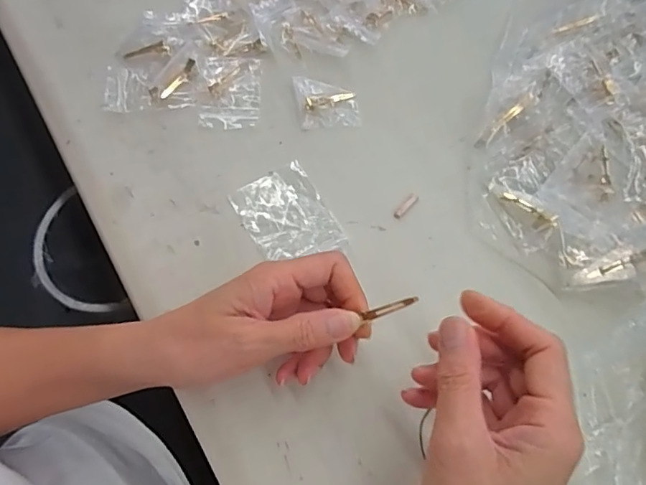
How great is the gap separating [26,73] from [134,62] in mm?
96

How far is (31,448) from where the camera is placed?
0.399 meters

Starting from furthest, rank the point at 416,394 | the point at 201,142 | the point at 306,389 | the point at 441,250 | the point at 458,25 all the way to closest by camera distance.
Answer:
the point at 458,25
the point at 201,142
the point at 441,250
the point at 306,389
the point at 416,394

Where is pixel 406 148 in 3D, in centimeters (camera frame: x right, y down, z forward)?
(6.7, -7.5, 41.2)

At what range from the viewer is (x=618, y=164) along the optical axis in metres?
0.365

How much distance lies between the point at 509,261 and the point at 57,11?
18.14 inches

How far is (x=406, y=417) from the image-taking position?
32.2cm

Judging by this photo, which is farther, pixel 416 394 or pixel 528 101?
pixel 528 101

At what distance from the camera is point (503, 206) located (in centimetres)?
38.7

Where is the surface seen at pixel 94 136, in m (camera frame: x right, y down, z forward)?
(-0.187, -0.086, 0.418)

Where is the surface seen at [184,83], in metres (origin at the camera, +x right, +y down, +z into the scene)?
(-0.115, -0.133, 0.428)

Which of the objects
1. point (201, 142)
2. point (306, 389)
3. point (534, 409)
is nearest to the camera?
point (534, 409)

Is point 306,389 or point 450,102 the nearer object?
point 306,389

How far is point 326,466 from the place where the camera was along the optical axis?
314mm

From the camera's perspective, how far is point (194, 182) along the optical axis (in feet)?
1.305

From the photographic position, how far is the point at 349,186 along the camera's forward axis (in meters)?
0.396

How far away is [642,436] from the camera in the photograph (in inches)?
11.95

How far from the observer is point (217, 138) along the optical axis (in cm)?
41.6

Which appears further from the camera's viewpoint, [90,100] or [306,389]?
[90,100]

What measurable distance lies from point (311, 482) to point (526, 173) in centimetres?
27.0

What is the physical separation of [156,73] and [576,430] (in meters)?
0.400

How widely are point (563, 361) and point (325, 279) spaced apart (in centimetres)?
12.9

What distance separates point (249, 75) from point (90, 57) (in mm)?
144
